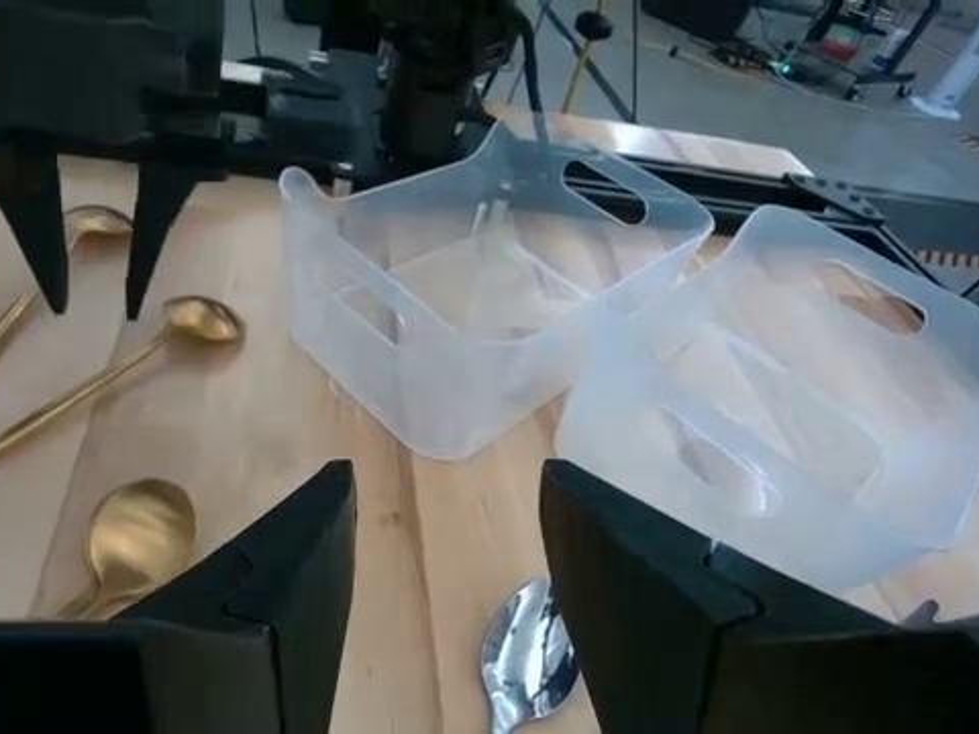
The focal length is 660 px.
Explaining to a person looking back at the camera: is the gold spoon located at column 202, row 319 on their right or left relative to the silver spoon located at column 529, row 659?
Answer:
right
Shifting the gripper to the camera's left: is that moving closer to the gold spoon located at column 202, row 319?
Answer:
yes
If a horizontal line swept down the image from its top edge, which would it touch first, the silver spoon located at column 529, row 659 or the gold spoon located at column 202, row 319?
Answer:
the gold spoon
